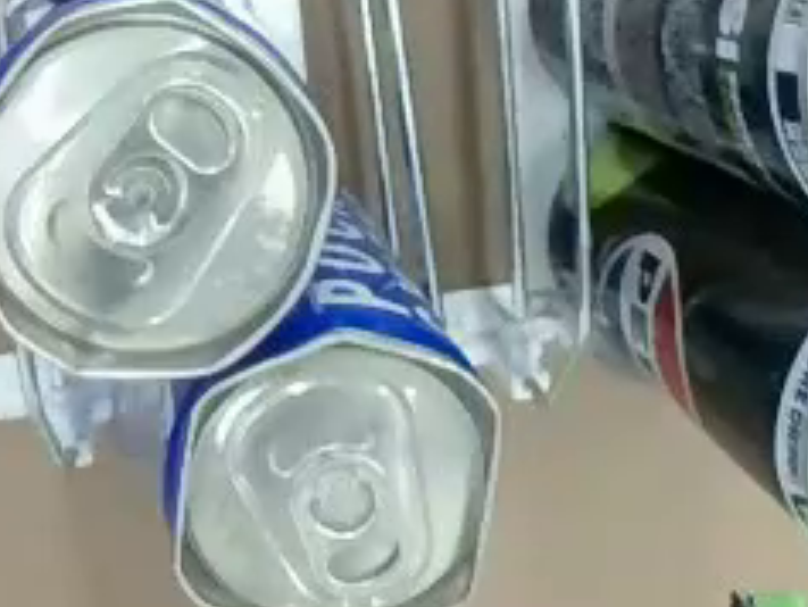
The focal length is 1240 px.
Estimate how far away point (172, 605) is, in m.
0.342
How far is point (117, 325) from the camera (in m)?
0.166
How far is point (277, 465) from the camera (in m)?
0.173
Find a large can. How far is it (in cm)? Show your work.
Position in the image: (141, 165)
Opposite edges: (45, 356), (237, 22)
Size in the image = sqrt((237 - 45)^2 + (356 - 22)^2) = 385 px
True size ≈ 5.2 cm
Depth = focal length * true size / size in the image = 1240 * 5.2 / 385 = 16.7 cm
